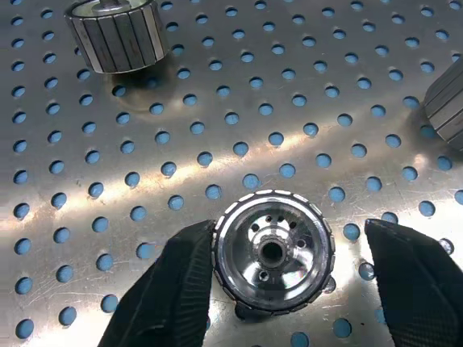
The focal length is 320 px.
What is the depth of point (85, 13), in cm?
14.9
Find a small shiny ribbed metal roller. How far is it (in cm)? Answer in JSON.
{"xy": [118, 34], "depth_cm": 14.4}
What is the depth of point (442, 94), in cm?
13.5
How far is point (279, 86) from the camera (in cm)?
15.6
